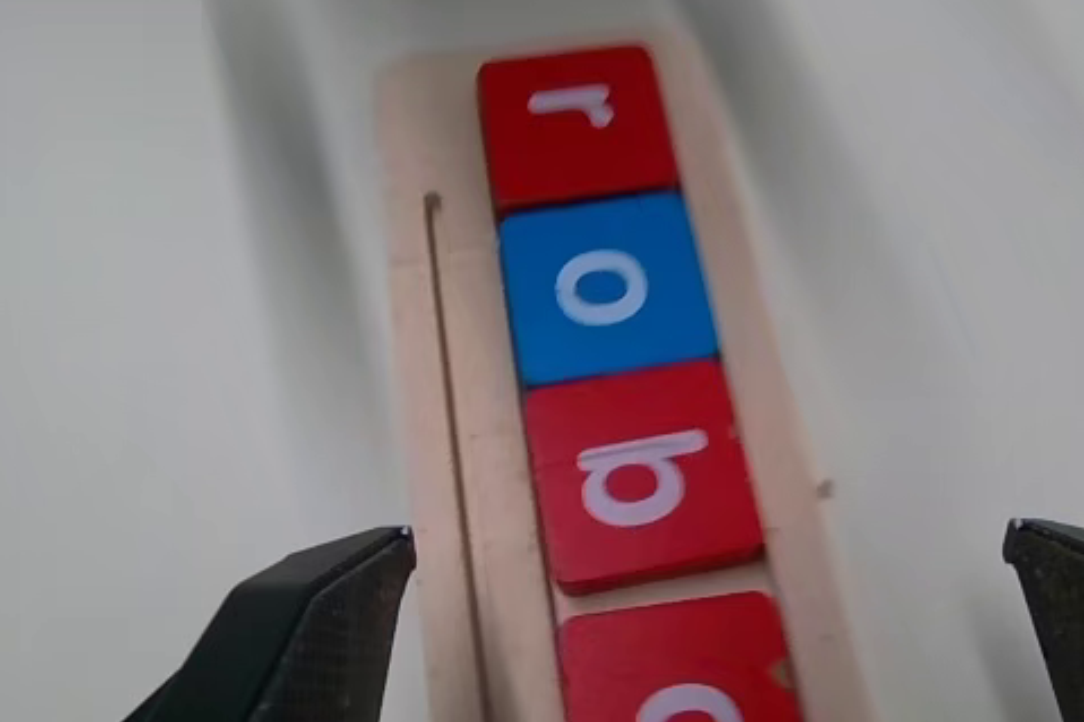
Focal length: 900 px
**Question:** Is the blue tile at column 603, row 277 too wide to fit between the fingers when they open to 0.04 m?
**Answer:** No.

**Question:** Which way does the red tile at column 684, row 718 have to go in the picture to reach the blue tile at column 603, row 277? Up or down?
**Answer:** Up.

